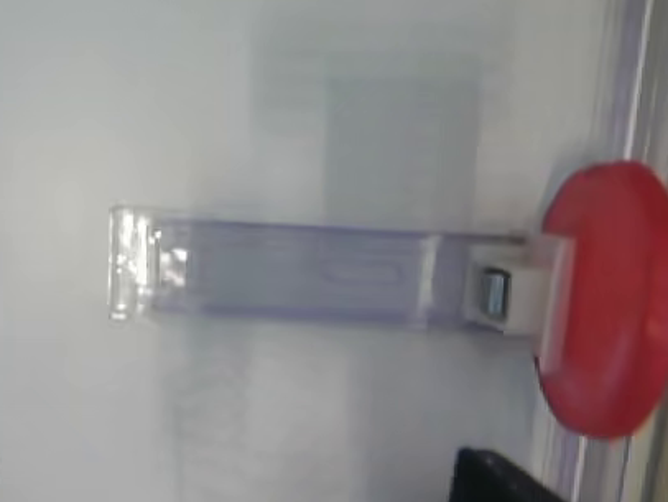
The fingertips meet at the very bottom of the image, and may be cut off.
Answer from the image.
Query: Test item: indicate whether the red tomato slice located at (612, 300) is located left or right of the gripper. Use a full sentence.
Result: The side of the gripper that the red tomato slice located at (612, 300) is on is the right.
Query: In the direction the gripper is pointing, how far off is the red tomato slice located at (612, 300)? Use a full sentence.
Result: Looking down the gripper's axis, the fingertips are behind the red tomato slice located at (612, 300) by 0.106 m.
